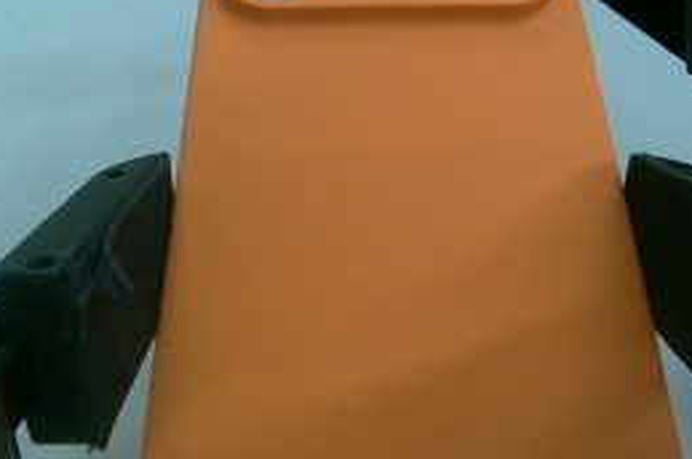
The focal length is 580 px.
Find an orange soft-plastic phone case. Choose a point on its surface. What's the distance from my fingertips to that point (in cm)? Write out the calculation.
Where the fingertips would meet: at (386, 220), depth ≈ 11.4 cm
Orange soft-plastic phone case: at (410, 356), depth ≈ 7.9 cm
Ahead = object depth − fingertip depth = 7.9 − 11.4 = -3.5 cm
Right of the fingertips ≈ 0.0 cm
Down from the fingertips ≈ 1.6 cm
Distance = √(ahead² + right² + down²) = √((-3.5)² + 0.0² + 1.6²) = 3.8 cm
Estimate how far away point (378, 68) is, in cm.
9.6
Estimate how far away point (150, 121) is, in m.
0.204
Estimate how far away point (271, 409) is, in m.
0.076
